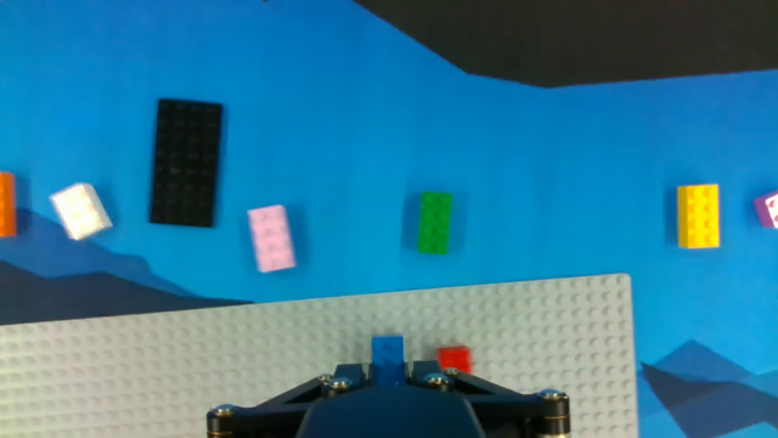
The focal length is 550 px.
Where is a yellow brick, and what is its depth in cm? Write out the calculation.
Pixel: (698, 196)
Edges: (698, 185), (698, 247)
Apparent size = 247 - 185 = 62 px
Real size ≈ 3.1 cm
Depth = focal length * real size / apparent size = 550 * 3.1 / 62 = 27.5 cm
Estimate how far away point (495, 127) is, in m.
0.28
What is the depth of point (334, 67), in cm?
28.2
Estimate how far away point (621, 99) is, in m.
0.29
